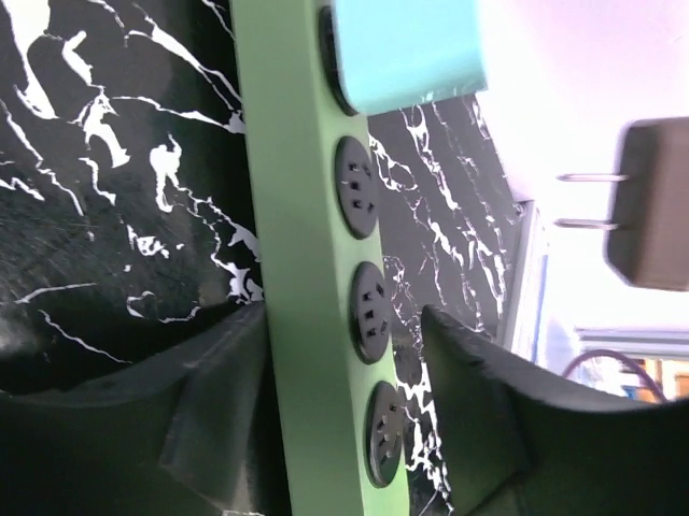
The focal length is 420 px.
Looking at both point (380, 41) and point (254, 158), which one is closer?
point (380, 41)

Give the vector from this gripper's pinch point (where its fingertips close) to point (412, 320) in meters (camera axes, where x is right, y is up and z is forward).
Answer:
(0.041, -0.015, 0.095)

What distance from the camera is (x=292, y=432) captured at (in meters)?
0.134

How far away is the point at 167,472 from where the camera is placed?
0.075 meters

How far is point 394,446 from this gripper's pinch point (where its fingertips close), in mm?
51

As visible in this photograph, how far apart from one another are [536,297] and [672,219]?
0.403 metres

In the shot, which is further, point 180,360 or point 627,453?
point 180,360

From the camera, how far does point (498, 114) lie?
15.86 inches

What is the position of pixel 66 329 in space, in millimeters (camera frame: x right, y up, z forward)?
(-70, -17, 104)

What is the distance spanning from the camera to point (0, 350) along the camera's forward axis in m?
0.094

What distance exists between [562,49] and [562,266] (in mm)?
307

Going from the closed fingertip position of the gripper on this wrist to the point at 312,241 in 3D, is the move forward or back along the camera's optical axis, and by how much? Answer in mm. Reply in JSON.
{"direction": "back", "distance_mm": 19}

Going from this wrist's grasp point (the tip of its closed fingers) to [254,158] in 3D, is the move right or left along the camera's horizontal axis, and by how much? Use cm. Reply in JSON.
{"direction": "left", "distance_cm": 2.8}

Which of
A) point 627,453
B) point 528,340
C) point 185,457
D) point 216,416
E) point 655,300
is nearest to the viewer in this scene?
point 627,453

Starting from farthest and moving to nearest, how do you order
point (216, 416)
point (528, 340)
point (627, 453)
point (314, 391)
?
point (528, 340) → point (314, 391) → point (216, 416) → point (627, 453)

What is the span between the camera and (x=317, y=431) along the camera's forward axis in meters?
0.132

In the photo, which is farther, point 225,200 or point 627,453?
point 225,200

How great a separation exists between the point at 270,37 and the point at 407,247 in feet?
0.471

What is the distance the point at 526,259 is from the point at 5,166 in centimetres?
45.2

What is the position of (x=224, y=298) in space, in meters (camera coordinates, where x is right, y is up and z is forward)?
(-0.041, -0.012, 0.142)

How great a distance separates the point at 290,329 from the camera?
0.440ft

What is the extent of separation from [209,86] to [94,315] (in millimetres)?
84

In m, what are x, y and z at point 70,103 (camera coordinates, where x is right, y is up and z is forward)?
(-0.072, 0.041, 0.109)

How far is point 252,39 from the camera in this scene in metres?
0.132

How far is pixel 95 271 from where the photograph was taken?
0.363ft

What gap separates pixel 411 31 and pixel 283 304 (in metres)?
0.087

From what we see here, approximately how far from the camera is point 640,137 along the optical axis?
100mm
